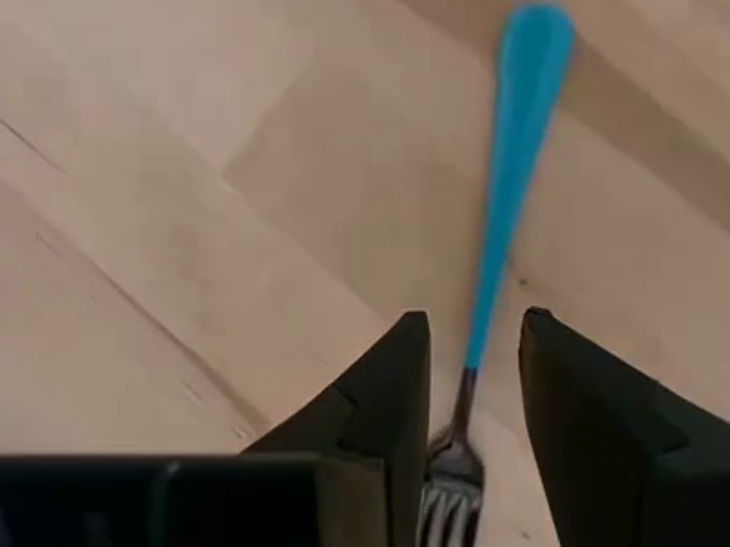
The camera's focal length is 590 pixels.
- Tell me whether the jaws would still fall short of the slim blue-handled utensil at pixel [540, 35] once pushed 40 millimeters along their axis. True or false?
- True
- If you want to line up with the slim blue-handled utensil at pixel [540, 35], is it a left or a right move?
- Right
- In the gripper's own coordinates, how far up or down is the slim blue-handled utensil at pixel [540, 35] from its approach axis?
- 50 millimeters up
